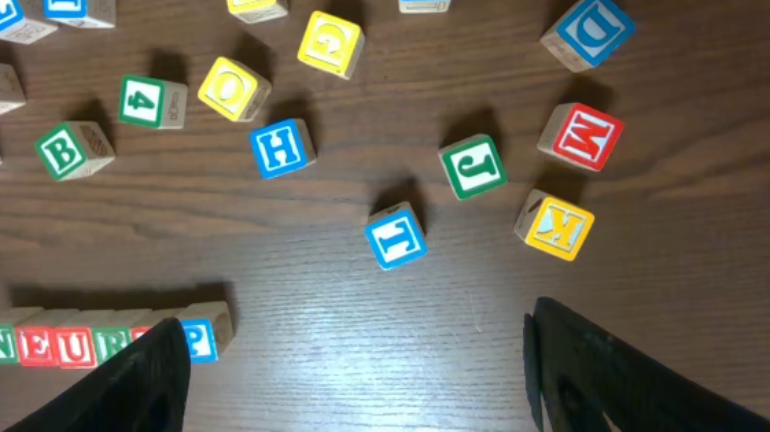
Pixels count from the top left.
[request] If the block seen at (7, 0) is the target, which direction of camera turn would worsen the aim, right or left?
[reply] Right.
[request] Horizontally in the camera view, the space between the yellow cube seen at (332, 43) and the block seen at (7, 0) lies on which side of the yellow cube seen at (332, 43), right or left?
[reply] Left.
